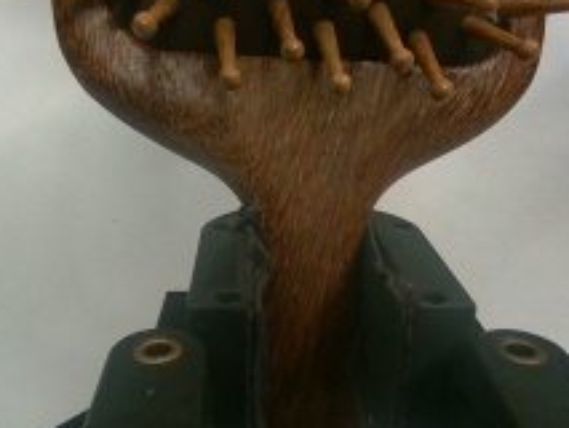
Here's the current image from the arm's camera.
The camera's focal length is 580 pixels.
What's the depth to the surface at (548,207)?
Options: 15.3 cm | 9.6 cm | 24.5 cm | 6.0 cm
24.5 cm
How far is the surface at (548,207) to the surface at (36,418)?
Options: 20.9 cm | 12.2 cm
20.9 cm
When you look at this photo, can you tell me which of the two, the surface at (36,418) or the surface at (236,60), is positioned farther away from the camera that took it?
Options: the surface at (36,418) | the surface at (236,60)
the surface at (36,418)
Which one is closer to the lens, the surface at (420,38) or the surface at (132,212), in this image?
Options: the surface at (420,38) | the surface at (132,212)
the surface at (420,38)
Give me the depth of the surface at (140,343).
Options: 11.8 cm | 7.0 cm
7.0 cm
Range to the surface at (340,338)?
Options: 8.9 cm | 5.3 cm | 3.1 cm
8.9 cm
